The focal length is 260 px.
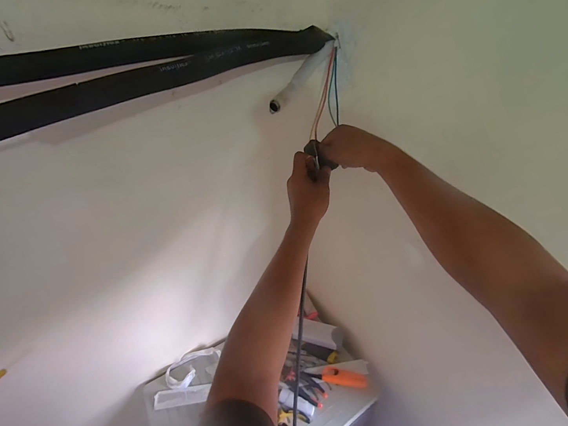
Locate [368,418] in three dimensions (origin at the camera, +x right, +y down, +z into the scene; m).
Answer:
(0.261, 0.636, 0.791)

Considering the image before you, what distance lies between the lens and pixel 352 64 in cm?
56.4

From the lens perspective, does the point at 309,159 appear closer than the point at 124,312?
Yes

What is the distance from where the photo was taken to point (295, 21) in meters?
0.53

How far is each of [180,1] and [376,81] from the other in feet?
1.31

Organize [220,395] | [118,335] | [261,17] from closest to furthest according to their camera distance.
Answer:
[220,395] → [261,17] → [118,335]

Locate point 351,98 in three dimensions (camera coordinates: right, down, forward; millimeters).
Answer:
(154, -263, 586)

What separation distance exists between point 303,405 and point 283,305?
1.657ft

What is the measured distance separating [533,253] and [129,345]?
961 mm

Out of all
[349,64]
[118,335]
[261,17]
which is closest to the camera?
[261,17]

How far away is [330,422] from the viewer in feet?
2.33

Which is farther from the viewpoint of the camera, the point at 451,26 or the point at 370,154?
the point at 451,26

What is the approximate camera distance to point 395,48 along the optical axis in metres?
0.51

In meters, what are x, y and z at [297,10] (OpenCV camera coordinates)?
(0.027, -0.417, 0.525)

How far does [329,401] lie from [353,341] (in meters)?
0.19

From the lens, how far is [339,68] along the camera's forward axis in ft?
1.90

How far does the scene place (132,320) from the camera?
0.78 meters

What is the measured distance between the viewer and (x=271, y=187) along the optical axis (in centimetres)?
70.0

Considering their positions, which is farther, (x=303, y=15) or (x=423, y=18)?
(x=303, y=15)

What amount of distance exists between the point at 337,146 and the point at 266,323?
300 millimetres

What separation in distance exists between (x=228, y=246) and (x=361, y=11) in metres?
0.63

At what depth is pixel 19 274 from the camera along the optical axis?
2.063ft

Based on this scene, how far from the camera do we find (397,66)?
1.705ft
